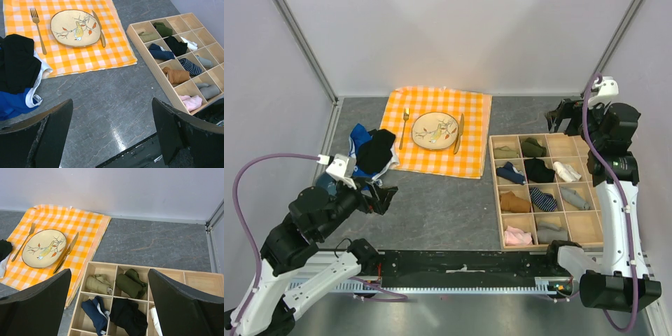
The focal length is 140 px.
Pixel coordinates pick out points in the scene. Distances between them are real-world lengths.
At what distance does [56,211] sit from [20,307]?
73.0 centimetres

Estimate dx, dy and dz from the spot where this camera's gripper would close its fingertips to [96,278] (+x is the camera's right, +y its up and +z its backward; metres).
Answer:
(-0.052, -0.073, -0.337)

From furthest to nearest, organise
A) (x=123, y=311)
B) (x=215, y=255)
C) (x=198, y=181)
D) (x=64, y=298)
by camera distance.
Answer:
(x=215, y=255), (x=198, y=181), (x=123, y=311), (x=64, y=298)

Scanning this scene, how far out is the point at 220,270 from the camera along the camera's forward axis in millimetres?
475

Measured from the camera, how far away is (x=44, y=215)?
719mm

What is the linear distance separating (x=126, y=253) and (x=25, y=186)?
0.57 m

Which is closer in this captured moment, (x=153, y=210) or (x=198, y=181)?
(x=198, y=181)

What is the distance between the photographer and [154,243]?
0.56m

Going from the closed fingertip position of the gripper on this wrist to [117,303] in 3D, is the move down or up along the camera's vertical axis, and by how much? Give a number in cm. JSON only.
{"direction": "down", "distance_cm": 13.2}

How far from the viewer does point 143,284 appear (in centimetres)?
43.8

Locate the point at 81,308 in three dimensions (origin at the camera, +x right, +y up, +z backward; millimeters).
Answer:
(-97, -186, -452)

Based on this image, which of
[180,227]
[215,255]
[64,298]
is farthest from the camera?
[180,227]

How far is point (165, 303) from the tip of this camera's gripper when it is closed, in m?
0.07

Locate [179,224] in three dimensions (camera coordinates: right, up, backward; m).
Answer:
(0.295, 0.121, -0.590)

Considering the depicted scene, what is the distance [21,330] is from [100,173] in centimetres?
55.0

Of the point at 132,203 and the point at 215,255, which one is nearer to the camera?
the point at 215,255

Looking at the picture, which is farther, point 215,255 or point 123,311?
point 215,255

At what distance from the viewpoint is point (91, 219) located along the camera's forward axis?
663mm

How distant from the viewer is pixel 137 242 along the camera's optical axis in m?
0.57

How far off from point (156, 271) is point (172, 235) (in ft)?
1.62

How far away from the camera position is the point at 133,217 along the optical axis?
2.104ft

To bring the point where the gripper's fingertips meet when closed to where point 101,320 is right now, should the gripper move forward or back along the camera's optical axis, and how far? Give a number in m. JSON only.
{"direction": "forward", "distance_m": 0.245}

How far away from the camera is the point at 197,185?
1.545 ft

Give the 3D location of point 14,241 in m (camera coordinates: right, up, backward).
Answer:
(-0.474, 0.055, -0.661)

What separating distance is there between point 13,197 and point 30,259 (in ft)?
1.28

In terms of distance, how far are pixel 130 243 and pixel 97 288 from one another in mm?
233

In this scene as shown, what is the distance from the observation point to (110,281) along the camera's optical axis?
48.2 centimetres
